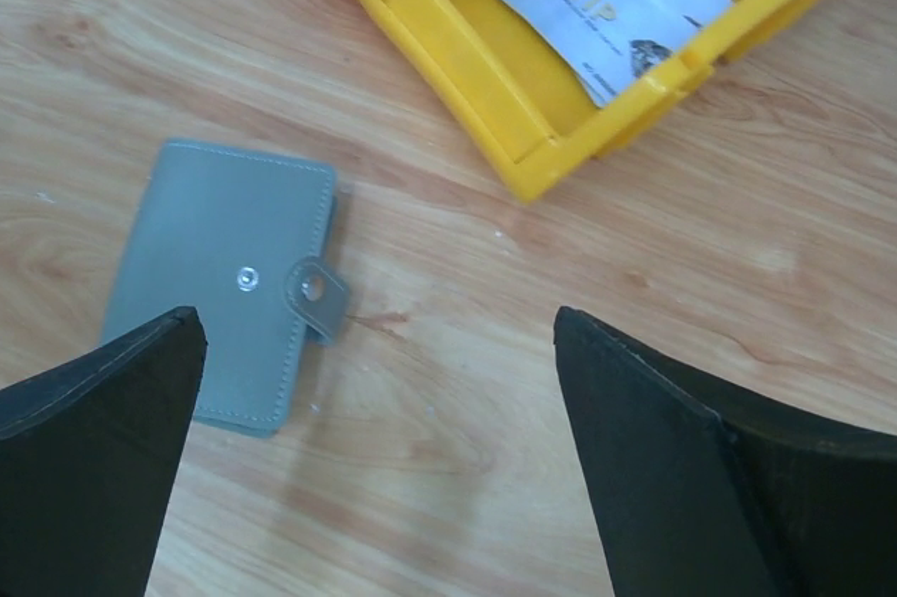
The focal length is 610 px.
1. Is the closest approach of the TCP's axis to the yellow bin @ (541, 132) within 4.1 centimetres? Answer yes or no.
no
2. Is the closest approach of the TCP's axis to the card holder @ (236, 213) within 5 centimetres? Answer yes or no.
no
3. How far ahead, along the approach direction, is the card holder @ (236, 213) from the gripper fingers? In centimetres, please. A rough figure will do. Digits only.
8
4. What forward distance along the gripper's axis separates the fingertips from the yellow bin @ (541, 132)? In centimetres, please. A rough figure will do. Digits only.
10
